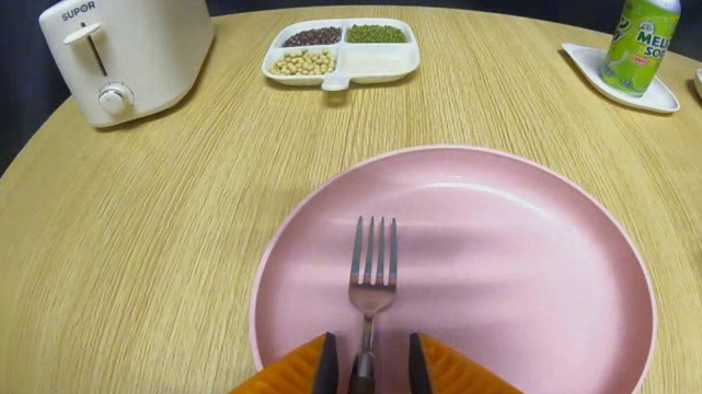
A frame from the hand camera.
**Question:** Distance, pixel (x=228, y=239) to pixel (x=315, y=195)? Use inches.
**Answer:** 2.8

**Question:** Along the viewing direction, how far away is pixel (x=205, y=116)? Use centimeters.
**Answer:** 30.4

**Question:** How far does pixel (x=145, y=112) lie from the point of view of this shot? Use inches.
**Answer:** 11.5

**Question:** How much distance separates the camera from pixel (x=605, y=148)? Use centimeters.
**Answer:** 25.0

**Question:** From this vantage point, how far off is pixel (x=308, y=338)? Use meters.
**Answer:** 0.161

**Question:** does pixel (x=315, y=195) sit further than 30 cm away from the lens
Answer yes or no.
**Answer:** no

